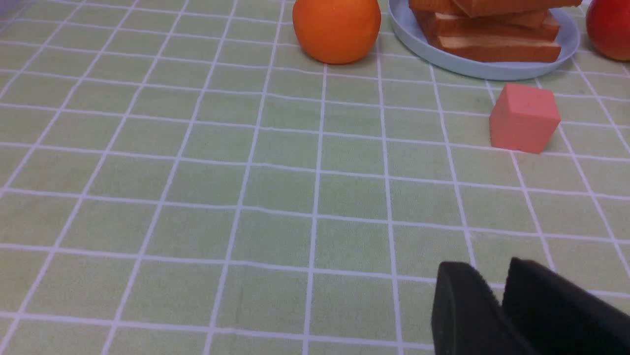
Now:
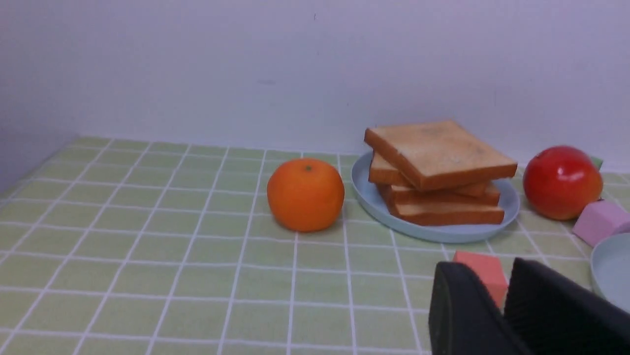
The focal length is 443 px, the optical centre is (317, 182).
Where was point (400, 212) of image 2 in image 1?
[443, 44]
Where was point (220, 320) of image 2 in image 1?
[246, 145]
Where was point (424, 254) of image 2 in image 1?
[466, 91]
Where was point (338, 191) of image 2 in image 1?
[375, 16]
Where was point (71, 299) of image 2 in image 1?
[88, 119]
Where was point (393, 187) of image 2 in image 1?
[437, 15]
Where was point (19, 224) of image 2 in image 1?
[26, 44]
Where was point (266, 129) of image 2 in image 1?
out of view
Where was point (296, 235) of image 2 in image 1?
[325, 68]
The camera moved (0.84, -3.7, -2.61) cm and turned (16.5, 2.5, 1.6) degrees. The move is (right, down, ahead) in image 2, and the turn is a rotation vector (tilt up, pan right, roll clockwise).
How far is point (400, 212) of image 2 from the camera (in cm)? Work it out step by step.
In image 1: (443, 44)
Lens distortion: small
With the camera's turn undone = (443, 44) rotated by (-16.5, -2.5, -1.6) degrees = (415, 174)
Parallax in y = 174 − 212 = -38 px
Pixels from centre = 174 − 182 = -8 px
Depth = (focal length × move down − pixels from centre × move ahead) ÷ parallax = (443 × (-3.7) − (-8) × (-2.61)) ÷ (-38) = (-1639.1 − 20.88) ÷ (-38) = -1659.98 ÷ (-38) = 43.7 cm
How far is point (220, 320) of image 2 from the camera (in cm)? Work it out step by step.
In image 1: (246, 145)
Lens distortion: small
With the camera's turn undone = (246, 145) rotated by (-16.5, -2.5, -1.6) degrees = (225, 277)
Parallax in y = 277 − 320 = -43 px
Pixels from centre = 277 − 182 = 95 px
Depth = (focal length × move down − pixels from centre × move ahead) ÷ parallax = (443 × (-3.7) − 95 × (-2.61)) ÷ (-43) = (-1639.1 − (-247.95)) ÷ (-43) = -1391.15 ÷ (-43) = 32.4 cm
